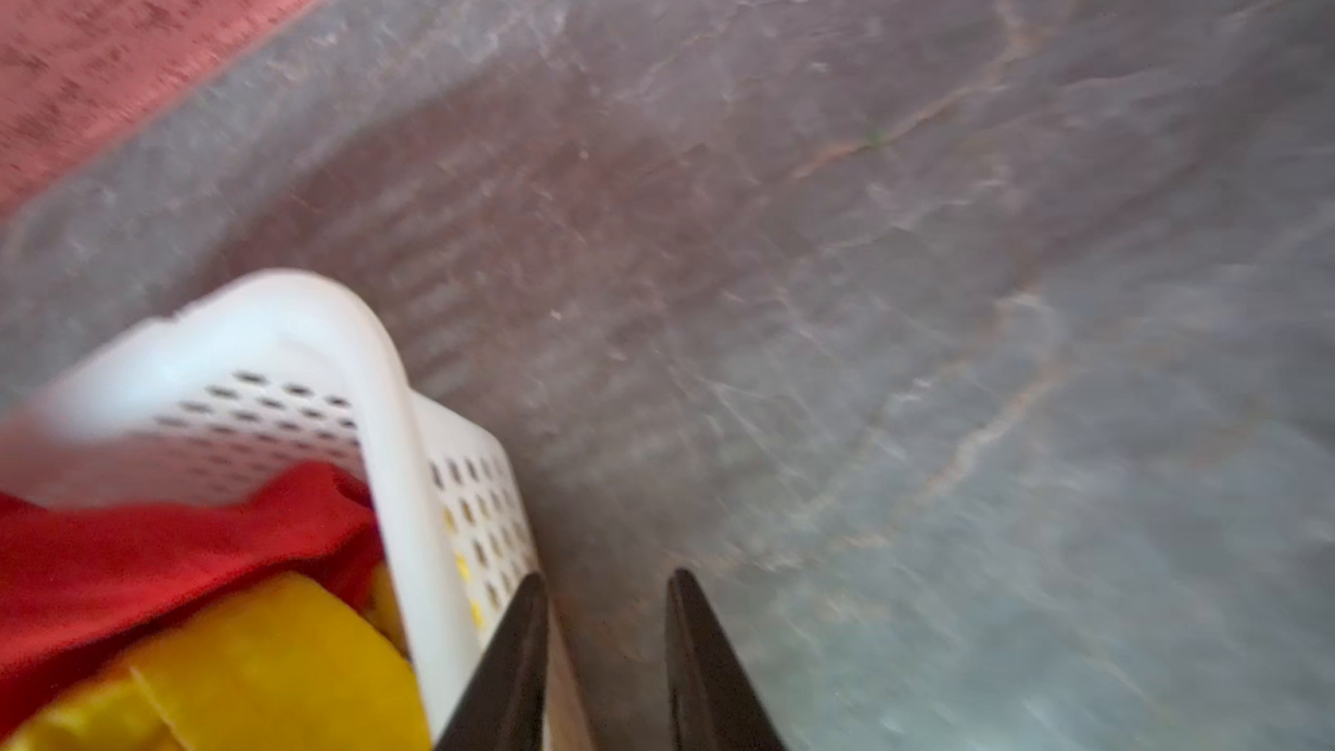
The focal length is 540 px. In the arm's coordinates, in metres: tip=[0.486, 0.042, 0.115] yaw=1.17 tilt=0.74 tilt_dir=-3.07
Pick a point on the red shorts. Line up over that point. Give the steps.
Red shorts: at (9, 560)
Going straight down, the gripper lands at: (705, 510)
Error right in the image ≈ -0.127 m
Error up in the image ≈ 0.003 m
Image right, in the arm's axes = (cos(yaw), sin(yaw)) = (cos(1.17), sin(1.17)) = (0.390, 0.921)
Image up, in the arm's axes = (-sin(yaw), cos(yaw)) = (-0.921, 0.390)
Move = error right × image right + error up × image up = -0.127 × (0.390, 0.921) + 0.003 × (-0.921, 0.390) = (-0.052, -0.116) m
Goal = tip + move = (0.486, 0.042) + (-0.052, -0.116) = (0.434, -0.074) m
Distance to move = √((-0.052)² + (-0.116)²) = 0.127 m
Lined up to begin with (within 0.02 m)? 0.127 ≥ 0.02, so no
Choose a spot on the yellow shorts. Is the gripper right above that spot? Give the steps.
Yellow shorts: at (257, 686)
Going straight down, the gripper lands at: (705, 510)
Error right in the image ≈ -0.103 m
Error up in the image ≈ -0.035 m
Image right, in the arm's axes = (cos(yaw), sin(yaw)) = (cos(1.17), sin(1.17)) = (0.390, 0.921)
Image up, in the arm's axes = (-sin(yaw), cos(yaw)) = (-0.921, 0.390)
Move = error right × image right + error up × image up = -0.103 × (0.390, 0.921) + (-0.035) × (-0.921, 0.390) = (-0.008, -0.109) m
Goal = tip + move = (0.486, 0.042) + (-0.008, -0.109) = (0.478, -0.067) m
Distance to move = √((-0.008)² + (-0.109)²) = 0.109 m
Lined up (within 0.02 m)? 0.109 ≥ 0.02, so no
